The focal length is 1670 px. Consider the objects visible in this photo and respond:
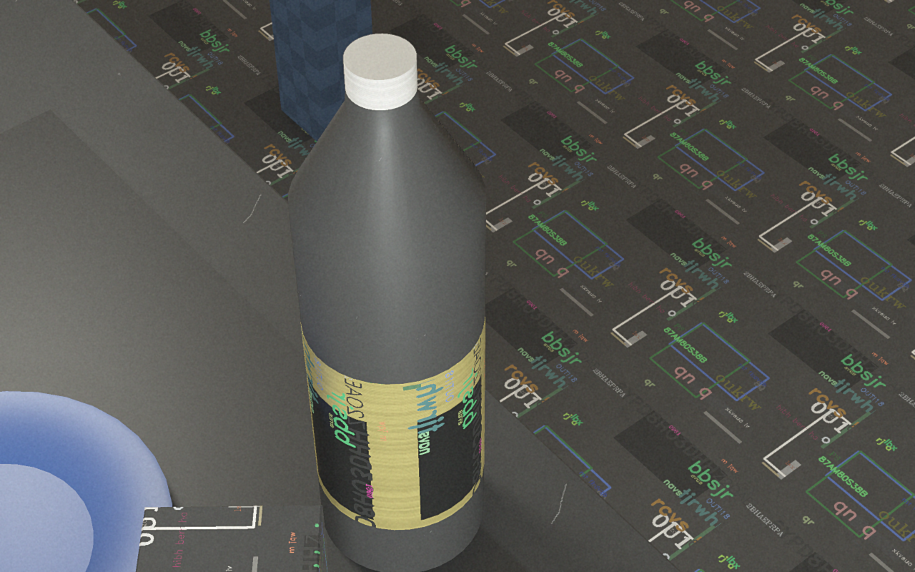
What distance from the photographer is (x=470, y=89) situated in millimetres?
2483

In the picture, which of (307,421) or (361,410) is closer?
(361,410)

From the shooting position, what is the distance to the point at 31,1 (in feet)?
4.014

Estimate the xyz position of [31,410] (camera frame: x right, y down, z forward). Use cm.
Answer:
(-24.0, 7.0, 94.2)

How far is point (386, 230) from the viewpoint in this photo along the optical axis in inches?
27.83

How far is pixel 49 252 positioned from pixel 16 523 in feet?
0.687

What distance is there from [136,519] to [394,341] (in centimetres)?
22.7

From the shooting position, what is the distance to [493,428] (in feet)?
3.112

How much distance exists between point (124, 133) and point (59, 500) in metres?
0.306

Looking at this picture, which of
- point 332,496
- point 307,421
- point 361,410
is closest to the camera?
point 361,410

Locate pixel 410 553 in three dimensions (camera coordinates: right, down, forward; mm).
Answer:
(-24, 139, 868)

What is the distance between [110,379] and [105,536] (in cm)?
11.6

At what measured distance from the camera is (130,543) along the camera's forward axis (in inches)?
34.73

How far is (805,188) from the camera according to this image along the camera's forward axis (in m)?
2.333

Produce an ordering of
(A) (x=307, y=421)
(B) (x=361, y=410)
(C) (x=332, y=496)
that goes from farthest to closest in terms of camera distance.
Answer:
1. (A) (x=307, y=421)
2. (C) (x=332, y=496)
3. (B) (x=361, y=410)

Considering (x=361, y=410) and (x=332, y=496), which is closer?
(x=361, y=410)

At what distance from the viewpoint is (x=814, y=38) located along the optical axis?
2.560 metres

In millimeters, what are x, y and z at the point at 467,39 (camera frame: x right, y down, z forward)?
(15, -377, 2564)

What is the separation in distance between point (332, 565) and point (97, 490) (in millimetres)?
137

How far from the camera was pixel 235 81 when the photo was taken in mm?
2499

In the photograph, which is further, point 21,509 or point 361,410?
point 21,509

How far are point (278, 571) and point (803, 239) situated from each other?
1.717 meters

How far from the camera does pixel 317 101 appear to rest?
7.659ft
